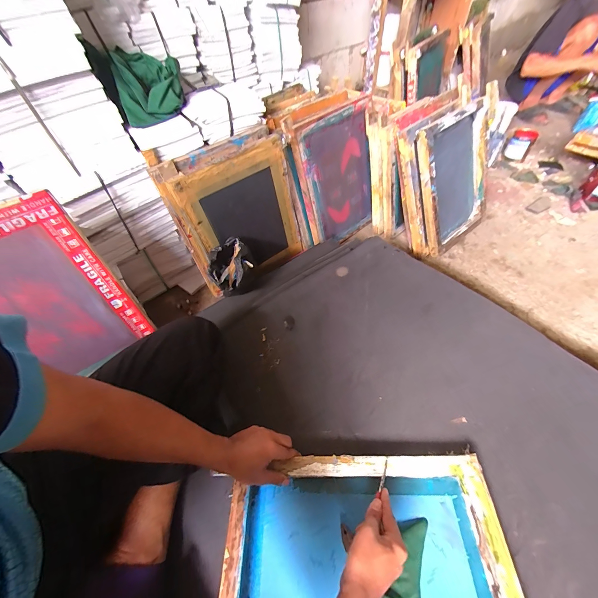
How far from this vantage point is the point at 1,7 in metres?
0.504

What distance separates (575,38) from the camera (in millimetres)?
1255

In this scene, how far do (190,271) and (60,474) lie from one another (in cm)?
70.8

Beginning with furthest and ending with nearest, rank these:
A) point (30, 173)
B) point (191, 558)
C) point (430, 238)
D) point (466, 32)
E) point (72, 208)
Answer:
point (466, 32) → point (430, 238) → point (72, 208) → point (30, 173) → point (191, 558)

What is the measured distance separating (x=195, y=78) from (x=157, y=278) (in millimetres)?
659

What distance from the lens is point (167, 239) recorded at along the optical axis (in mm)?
911

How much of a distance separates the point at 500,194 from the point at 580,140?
29.1 cm

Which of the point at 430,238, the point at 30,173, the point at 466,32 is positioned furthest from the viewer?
the point at 466,32

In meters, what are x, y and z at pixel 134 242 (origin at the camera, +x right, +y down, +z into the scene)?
(-0.512, -0.177, 0.852)

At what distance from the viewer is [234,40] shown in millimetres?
878

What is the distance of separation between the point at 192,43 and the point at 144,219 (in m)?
0.541

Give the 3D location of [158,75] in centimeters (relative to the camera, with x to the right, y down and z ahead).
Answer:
(-36.0, -57.1, 70.1)

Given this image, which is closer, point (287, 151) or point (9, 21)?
point (9, 21)

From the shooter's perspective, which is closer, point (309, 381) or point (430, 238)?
point (309, 381)

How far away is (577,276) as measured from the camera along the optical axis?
3.121 feet

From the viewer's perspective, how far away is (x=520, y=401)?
60.2 centimetres

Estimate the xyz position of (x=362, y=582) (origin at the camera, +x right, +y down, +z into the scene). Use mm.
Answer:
(82, 367, 355)

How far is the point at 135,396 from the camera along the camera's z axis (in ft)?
1.331

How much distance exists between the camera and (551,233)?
3.514 feet

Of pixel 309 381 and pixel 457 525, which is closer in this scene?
pixel 457 525

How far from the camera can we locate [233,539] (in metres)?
0.461

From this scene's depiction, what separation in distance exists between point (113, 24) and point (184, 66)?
18.4cm

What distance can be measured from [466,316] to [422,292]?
0.425 ft
